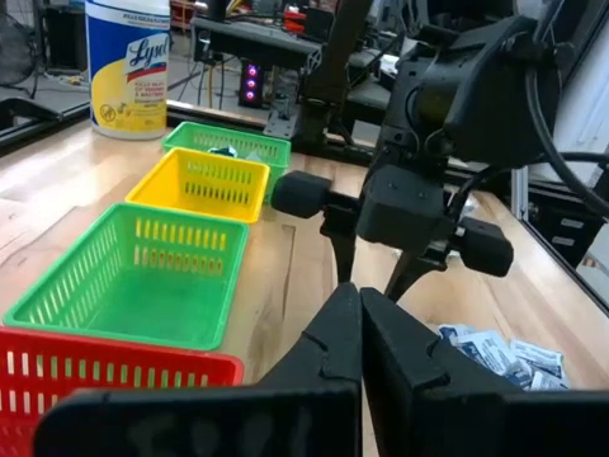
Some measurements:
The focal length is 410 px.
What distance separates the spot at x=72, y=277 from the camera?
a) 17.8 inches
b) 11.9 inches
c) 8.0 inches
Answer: b)
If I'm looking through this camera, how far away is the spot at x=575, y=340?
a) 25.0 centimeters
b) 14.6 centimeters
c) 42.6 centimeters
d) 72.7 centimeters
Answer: c)
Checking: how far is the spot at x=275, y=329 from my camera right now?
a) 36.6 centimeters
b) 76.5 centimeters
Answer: a)
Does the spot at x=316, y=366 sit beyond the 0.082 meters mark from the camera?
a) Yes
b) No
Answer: b)
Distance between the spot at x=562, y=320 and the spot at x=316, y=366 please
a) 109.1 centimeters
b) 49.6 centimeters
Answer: b)
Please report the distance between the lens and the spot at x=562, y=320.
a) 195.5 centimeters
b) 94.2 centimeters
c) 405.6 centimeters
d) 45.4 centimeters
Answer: d)
